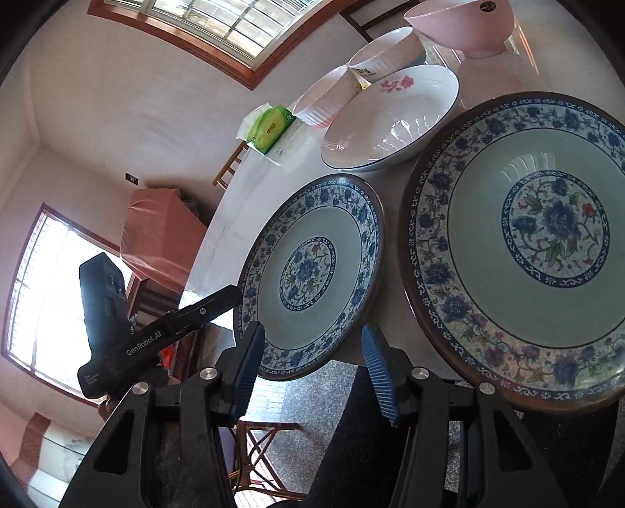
<question>How far apart, point to point, are the surface at (382, 340) and the surface at (374, 401)? Reply in plain English.</question>
<answer>The Euclidean distance from the surface at (382, 340) to the surface at (374, 401) measures 188 mm.</answer>
<question>Work out how far the surface at (374, 401) is from the camera's viewpoint. Reply in plain English.</question>
<answer>The range from the camera to the surface at (374, 401) is 236 mm.</answer>
<question>distance from the surface at (148, 138) to the surface at (478, 172)? Reply in plain English.</question>
<answer>The segment joining the surface at (148, 138) and the surface at (478, 172) has a length of 2271 mm.</answer>
<question>What is the distance between the surface at (331, 339) and the surface at (229, 117), measured point to point? Reply in plain English.</question>
<answer>The straight-line distance between the surface at (331, 339) and the surface at (229, 117) is 1628 mm.</answer>
<question>Estimate the distance from the camera to the surface at (331, 339). Reply in plain English.</question>
<answer>The camera sees the surface at (331, 339) at a depth of 155 mm.</answer>
<question>Which is further into the scene, the surface at (478, 172) or the surface at (382, 340)? Reply in plain English.</question>
<answer>Measured from the camera, the farther of the surface at (478, 172) and the surface at (382, 340) is the surface at (478, 172).</answer>
